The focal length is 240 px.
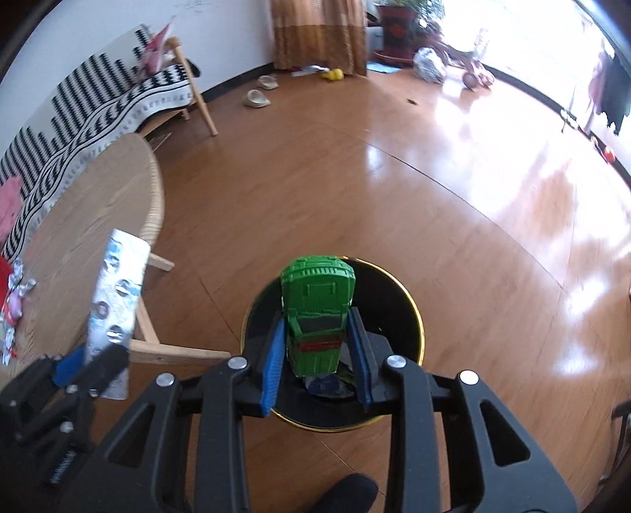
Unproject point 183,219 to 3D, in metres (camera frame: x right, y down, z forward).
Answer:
(-0.521, -0.154, 0.832)

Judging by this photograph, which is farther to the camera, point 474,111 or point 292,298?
point 474,111

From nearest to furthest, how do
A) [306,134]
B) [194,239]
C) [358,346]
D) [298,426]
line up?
[358,346], [298,426], [194,239], [306,134]

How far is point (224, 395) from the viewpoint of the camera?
0.199 feet

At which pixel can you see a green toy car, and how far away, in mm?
[316, 311], 116 mm

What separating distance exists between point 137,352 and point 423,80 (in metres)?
2.123

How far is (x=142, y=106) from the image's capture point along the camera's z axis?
711 mm

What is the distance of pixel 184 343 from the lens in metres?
0.585

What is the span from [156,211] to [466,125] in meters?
1.388

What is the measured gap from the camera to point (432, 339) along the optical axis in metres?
0.521

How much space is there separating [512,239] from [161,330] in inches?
46.18

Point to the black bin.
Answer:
(398,315)

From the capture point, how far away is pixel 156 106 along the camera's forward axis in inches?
30.03

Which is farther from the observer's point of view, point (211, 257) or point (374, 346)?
point (211, 257)

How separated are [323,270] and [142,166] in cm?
31.5

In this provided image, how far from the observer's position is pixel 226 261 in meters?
0.706

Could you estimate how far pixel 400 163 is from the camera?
83.3 cm

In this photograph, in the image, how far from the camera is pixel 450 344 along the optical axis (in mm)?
506

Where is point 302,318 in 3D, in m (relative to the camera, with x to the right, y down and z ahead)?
(-0.007, 0.029, 0.116)
